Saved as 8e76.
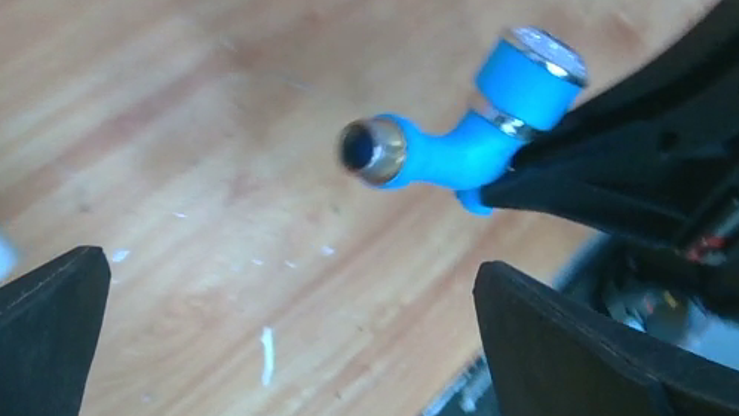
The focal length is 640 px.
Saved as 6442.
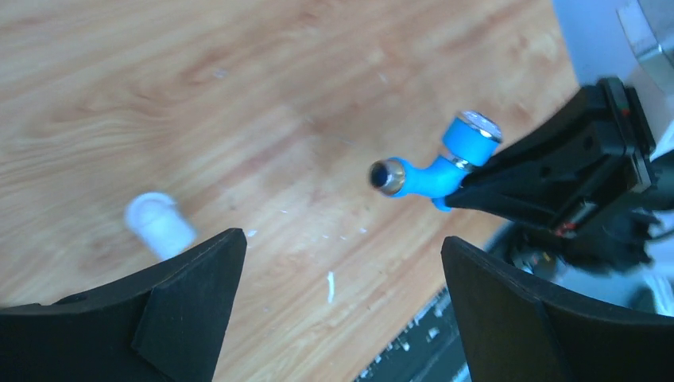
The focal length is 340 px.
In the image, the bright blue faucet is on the right.
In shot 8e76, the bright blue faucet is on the right.
